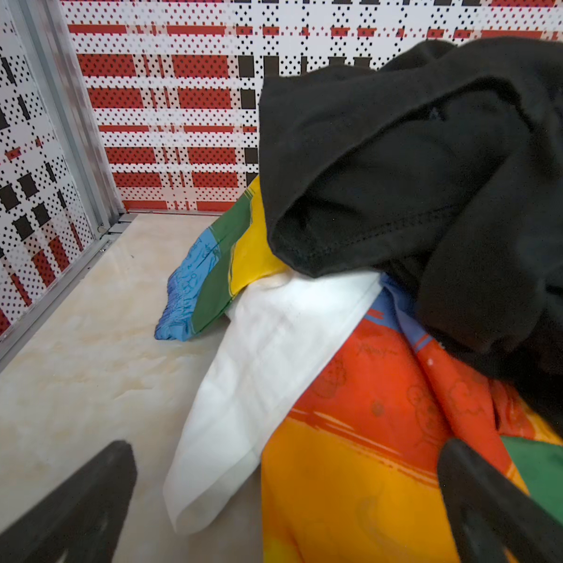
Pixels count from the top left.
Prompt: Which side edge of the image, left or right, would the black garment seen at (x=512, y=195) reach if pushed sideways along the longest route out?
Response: left

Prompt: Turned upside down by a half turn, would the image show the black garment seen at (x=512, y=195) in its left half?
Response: yes

